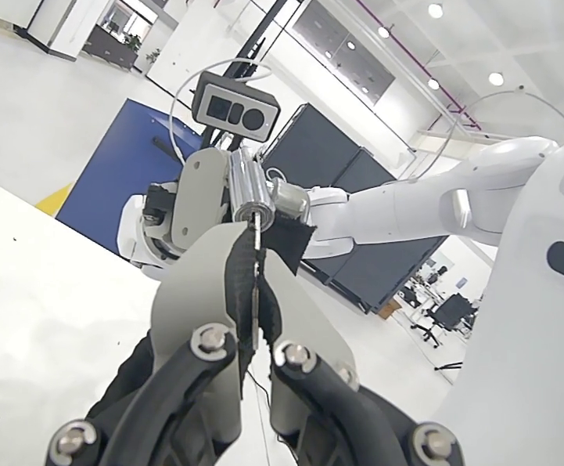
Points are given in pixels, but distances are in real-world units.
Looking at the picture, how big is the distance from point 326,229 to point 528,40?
5.481m

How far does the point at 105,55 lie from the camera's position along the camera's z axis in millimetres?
6058

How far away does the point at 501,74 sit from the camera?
550.1 cm

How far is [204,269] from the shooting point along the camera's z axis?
0.361 ft

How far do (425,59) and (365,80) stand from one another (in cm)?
104.9

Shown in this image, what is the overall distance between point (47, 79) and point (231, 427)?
16.776ft

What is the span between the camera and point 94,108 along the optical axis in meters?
4.341

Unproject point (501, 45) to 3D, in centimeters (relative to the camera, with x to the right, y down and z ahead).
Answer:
(285.9, -243.1, 505.7)

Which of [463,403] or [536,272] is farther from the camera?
[463,403]

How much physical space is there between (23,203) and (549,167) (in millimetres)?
776

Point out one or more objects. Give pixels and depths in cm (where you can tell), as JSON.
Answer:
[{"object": "key", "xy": [257, 246]}, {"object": "cylinder", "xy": [251, 193], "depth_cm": 17.3}]

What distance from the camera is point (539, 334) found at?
0.301 meters

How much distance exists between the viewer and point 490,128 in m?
6.519

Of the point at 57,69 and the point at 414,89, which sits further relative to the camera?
the point at 414,89

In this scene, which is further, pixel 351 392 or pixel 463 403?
pixel 463 403

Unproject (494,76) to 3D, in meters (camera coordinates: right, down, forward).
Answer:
(3.097, -2.276, 5.668)

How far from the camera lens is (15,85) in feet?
10.636

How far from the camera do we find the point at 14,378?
357mm
